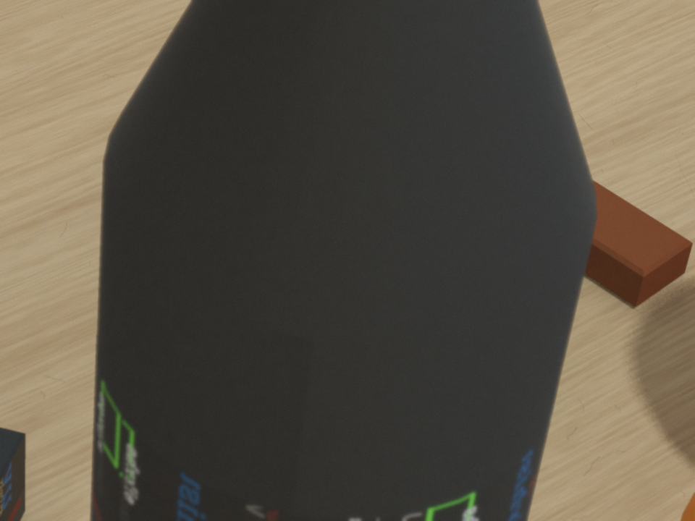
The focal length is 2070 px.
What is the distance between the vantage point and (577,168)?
1.007 ft

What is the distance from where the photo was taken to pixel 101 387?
1.085 ft

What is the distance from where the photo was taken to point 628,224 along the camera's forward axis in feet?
1.953

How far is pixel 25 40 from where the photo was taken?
0.658 metres

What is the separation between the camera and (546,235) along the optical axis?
0.298m

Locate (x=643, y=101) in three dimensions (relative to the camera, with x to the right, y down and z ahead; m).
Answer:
(0.096, -0.051, 0.668)

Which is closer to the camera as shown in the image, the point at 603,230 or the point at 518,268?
the point at 518,268

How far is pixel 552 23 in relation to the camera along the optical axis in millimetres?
697

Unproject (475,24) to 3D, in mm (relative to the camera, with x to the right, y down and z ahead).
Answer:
(17, -32, 280)

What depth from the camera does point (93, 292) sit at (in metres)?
0.570

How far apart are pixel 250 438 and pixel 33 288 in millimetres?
275

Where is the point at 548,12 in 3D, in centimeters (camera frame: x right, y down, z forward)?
(6.8, -8.4, 70.2)

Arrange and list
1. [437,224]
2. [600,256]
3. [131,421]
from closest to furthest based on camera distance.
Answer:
[437,224] < [131,421] < [600,256]

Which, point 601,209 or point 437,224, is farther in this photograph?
point 601,209

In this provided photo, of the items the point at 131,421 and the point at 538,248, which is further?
the point at 131,421

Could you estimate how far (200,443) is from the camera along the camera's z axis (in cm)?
30.9

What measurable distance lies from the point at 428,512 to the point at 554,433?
9.26 inches

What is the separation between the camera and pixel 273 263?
28.6 cm

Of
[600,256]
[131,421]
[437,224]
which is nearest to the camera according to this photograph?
[437,224]

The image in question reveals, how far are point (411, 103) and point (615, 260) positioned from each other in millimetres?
314

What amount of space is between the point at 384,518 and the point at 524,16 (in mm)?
79

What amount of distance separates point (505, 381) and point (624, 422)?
0.253 m
